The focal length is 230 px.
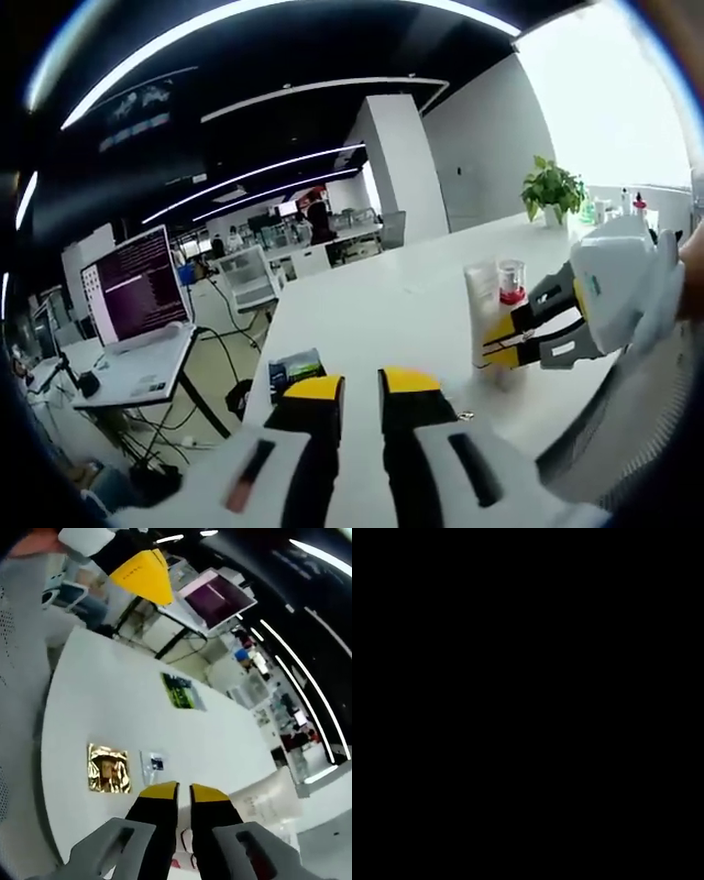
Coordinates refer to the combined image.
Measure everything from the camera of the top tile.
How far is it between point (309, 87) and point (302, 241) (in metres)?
2.133

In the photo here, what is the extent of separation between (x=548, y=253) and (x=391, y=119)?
288.5 cm

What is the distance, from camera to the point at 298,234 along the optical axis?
10.968 feet

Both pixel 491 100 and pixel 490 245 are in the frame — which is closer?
pixel 490 245

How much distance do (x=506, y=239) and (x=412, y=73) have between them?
2798 mm

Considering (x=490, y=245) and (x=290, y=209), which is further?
(x=290, y=209)

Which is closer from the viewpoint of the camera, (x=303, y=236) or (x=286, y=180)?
(x=303, y=236)

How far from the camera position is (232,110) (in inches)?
86.76

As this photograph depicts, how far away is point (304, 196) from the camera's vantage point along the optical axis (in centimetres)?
491.4

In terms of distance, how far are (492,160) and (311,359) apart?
3298mm

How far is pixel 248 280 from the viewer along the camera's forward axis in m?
1.952

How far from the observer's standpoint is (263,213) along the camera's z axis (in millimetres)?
4988

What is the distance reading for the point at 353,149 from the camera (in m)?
4.902

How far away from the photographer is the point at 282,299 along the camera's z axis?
37.41 inches

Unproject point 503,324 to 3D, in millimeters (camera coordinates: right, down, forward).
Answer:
(138, 56, 181)

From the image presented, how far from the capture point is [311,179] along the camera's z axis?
5.102 meters

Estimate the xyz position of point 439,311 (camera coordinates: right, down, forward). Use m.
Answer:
(0.202, 0.113, 0.532)
